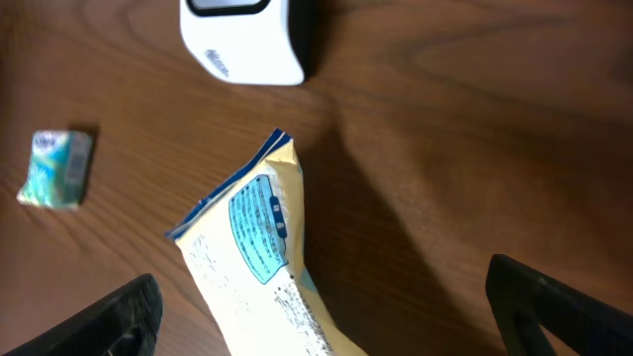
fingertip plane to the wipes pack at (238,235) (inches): 2.9
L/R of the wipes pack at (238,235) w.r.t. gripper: left
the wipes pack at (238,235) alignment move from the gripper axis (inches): left 1.6; down 1.2
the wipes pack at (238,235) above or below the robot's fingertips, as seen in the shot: above
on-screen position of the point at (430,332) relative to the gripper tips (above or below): below
